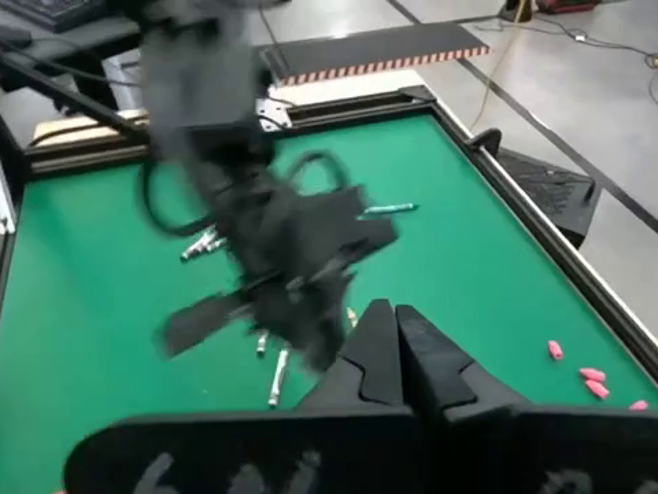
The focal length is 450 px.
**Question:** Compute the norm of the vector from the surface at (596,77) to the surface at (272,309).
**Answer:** 364.7 centimeters

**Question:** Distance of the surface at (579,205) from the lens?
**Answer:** 119.5 centimeters

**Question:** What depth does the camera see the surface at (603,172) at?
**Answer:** 231.8 centimeters

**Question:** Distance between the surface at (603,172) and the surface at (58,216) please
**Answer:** 249.6 centimeters

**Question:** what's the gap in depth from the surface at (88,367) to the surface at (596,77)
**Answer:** 255.9 centimeters

